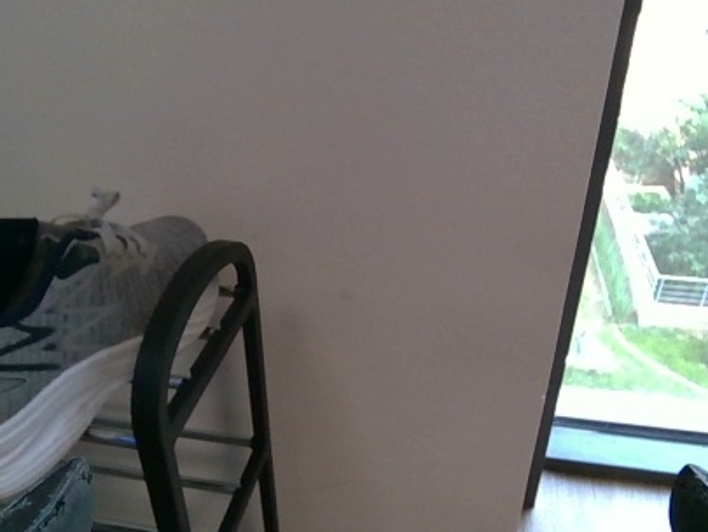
By how much, and which way, is the sneaker off to the side of the gripper in mm? Roughly is fine. Answer: From here, 168 mm to the left.
Determine if the end effector, advanced 100 mm along its pointing direction, would still be short of the sneaker. Answer: Yes.
